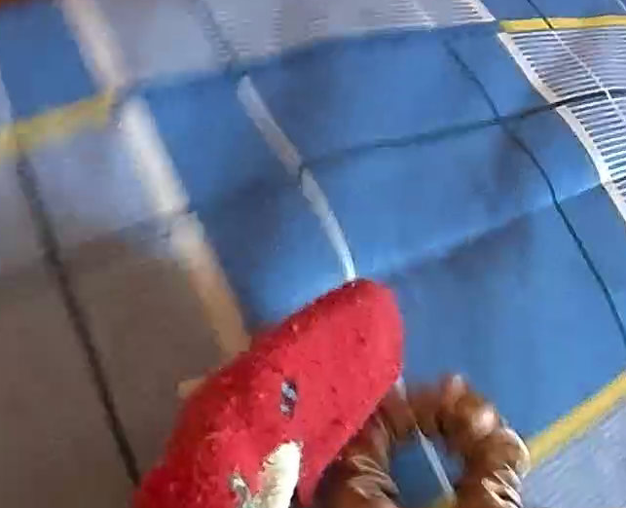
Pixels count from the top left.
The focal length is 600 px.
Q: Estimate the camera's range to the point at (234, 42).
1: 21 centimetres 2: 11 centimetres
A: 1
Q: how far away is the point at (551, 327) from the camera in this shot
1: 10 centimetres 2: 5 centimetres 3: 20 centimetres
A: 3
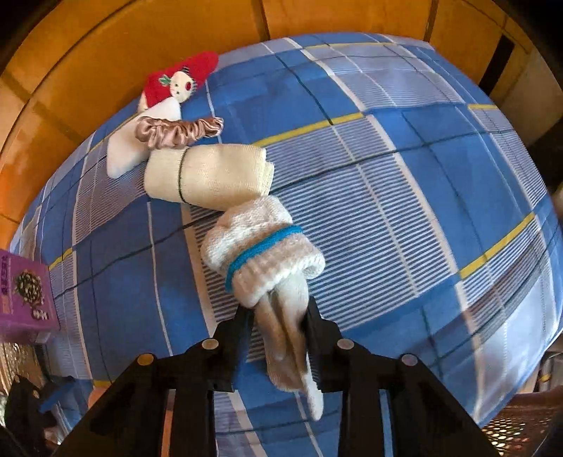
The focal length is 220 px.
Q: Estimate the camera's range to the point at (268, 78).
1: 2 centimetres 2: 19 centimetres 3: 4 centimetres 4: 9 centimetres
A: 2
Q: how far away is the point at (406, 96) from the camera in this shot
1: 54 centimetres 2: 16 centimetres 3: 30 centimetres 4: 99 centimetres
A: 2
